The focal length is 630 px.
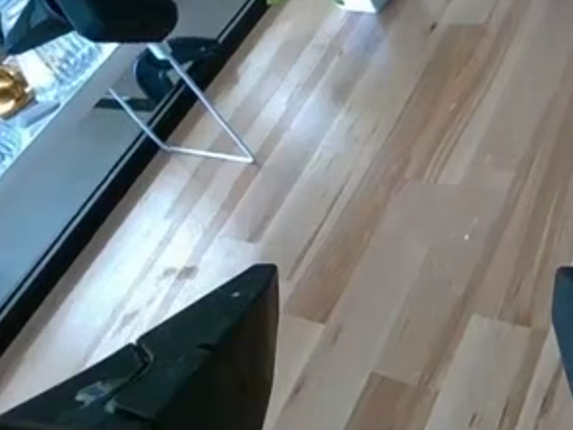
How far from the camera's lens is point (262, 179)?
1.709 ft

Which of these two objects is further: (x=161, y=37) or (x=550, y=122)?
(x=550, y=122)

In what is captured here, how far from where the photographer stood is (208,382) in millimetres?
73

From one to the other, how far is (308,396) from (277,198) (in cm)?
17.4

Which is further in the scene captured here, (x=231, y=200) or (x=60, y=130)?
(x=231, y=200)

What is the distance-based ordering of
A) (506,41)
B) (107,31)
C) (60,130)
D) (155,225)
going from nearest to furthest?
(107,31), (60,130), (506,41), (155,225)

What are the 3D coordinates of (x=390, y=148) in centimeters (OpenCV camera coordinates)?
(7.9, -5.1, 47.1)

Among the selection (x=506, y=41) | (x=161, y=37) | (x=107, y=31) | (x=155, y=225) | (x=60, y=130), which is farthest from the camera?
(x=155, y=225)

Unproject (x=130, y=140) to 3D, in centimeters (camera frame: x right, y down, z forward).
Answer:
(-14.8, -7.2, 62.2)

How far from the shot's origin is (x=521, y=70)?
0.454 meters

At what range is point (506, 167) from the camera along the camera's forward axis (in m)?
0.404

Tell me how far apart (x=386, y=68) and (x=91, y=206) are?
0.289 meters

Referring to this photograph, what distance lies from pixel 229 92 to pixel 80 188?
0.168 meters

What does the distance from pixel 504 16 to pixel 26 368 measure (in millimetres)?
478

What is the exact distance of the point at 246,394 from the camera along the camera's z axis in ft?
0.291

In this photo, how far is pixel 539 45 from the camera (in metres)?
0.463

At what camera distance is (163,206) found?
1.848 ft

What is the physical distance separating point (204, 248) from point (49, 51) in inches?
7.03

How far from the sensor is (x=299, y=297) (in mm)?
424

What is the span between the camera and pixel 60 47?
42.2 centimetres

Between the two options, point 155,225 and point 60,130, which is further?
point 155,225

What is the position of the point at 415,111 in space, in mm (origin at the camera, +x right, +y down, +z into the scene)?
(102, -81, 483)

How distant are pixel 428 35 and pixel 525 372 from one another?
32.7 centimetres
